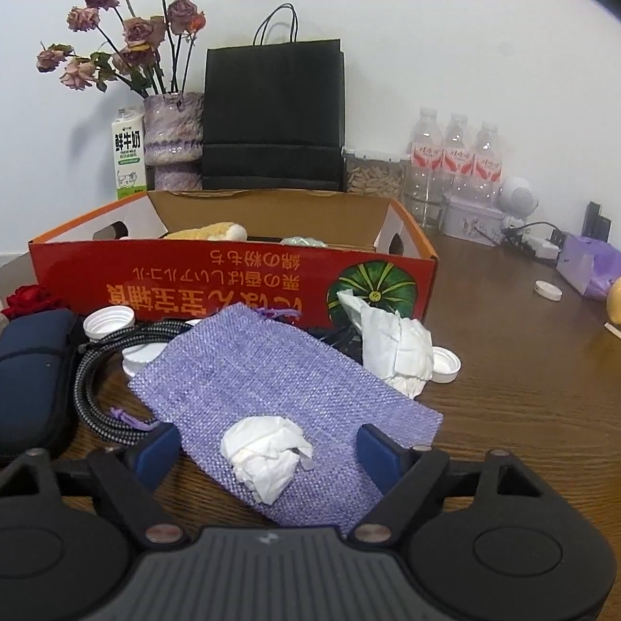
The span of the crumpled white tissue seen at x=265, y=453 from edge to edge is 4 cm.
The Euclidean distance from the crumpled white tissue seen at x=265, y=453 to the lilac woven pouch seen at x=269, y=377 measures 5 cm.
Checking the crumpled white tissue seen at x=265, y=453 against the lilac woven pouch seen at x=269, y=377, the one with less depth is the crumpled white tissue.
